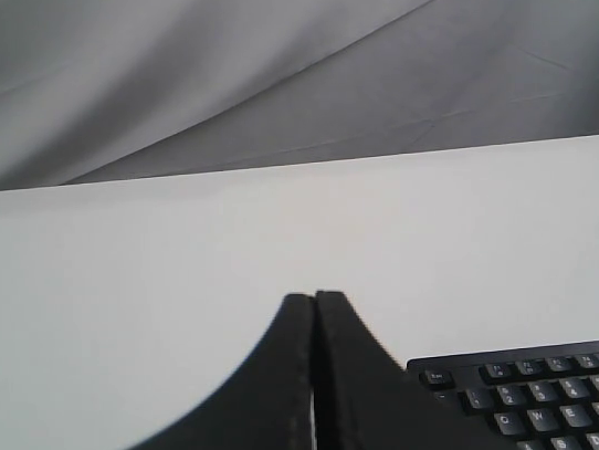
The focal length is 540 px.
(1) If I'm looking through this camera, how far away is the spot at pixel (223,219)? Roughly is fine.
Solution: About 54 cm.
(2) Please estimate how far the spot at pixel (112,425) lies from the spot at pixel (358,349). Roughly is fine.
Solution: About 30 cm.
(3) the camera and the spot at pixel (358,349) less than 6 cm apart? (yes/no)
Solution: No.
